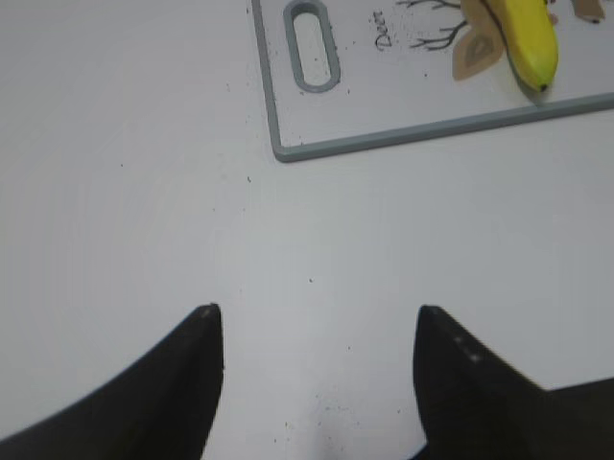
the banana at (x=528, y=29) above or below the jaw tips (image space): above
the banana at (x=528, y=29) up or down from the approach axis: up
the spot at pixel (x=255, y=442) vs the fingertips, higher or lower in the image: lower
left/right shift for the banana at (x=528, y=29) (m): right 0.169
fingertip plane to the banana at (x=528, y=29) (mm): 303
